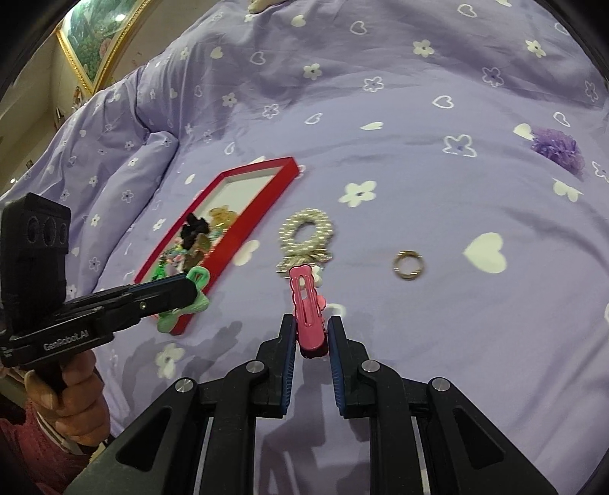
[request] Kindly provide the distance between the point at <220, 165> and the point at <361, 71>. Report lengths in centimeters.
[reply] roughly 39.2 cm
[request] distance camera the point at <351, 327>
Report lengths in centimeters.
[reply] roughly 15.8 cm
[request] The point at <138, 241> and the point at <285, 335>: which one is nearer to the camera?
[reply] the point at <285, 335>
